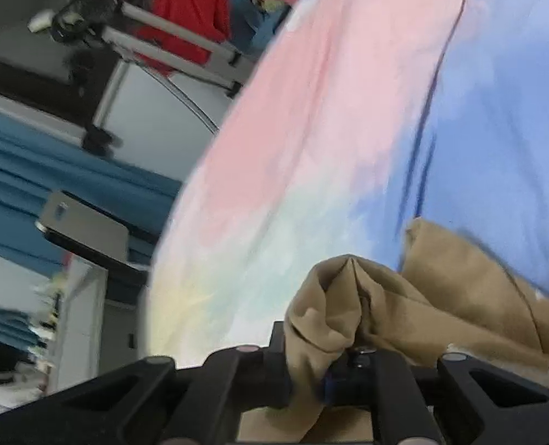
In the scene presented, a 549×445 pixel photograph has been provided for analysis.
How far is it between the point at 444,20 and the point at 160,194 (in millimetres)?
1632

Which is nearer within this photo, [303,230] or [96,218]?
[303,230]

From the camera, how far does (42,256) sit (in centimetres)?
182.7

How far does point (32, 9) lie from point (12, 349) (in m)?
1.451

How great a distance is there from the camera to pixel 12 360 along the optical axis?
137.0 cm

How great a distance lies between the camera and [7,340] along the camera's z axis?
56.08 inches

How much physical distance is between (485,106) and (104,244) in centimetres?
134.5

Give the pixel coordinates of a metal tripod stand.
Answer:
(162, 38)

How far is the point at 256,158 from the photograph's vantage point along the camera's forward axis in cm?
44.1

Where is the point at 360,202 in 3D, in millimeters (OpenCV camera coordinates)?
(57, -14, 267)

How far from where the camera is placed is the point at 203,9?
109.5 cm

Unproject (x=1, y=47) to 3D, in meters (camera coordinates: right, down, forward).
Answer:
(-1.252, -0.799, 1.428)

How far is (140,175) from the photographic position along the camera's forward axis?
1.702 metres

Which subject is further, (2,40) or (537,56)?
(2,40)

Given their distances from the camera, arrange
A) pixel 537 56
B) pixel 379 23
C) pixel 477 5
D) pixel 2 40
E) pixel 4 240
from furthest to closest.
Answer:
pixel 4 240 > pixel 2 40 > pixel 379 23 > pixel 477 5 > pixel 537 56

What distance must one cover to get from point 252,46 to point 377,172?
3.821 ft

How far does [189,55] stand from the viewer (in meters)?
1.219

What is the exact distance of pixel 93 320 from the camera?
4.598 ft
